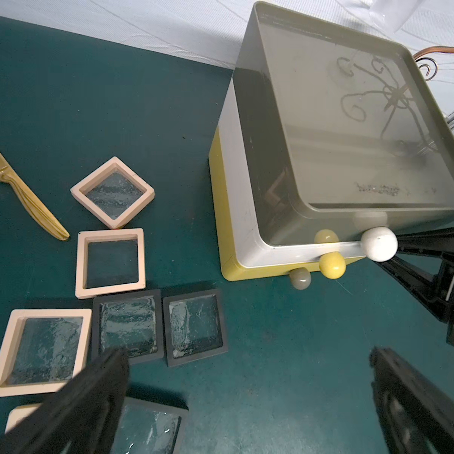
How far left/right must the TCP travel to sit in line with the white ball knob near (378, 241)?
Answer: Right: 10.4 cm
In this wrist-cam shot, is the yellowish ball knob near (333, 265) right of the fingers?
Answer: Yes
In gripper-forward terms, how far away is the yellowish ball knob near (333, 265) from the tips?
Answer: Around 15.1 cm
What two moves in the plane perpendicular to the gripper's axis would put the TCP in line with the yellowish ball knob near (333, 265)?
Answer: Right: 8.5 cm and down: 6.7 cm
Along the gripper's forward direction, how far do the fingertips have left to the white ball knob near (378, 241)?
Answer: Around 11.5 cm
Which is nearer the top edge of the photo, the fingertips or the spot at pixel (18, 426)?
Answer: The fingertips
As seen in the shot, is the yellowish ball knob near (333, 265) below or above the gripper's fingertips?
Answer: Above
